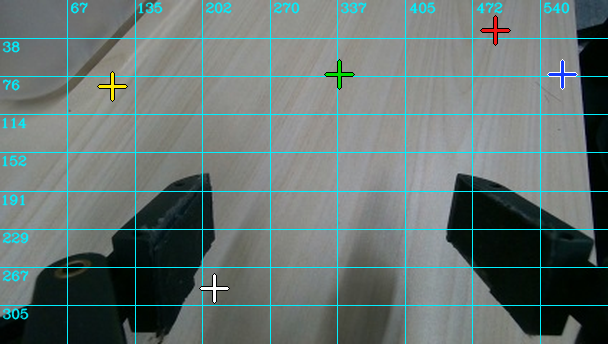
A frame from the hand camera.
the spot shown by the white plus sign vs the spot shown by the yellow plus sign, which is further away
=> The spot shown by the yellow plus sign.
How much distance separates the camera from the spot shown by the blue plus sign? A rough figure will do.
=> 18 cm.
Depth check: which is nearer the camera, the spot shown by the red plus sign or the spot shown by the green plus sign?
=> The spot shown by the green plus sign.
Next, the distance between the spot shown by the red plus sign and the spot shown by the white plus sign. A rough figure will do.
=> 22 cm.
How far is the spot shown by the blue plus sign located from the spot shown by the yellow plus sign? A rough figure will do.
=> 25 cm.
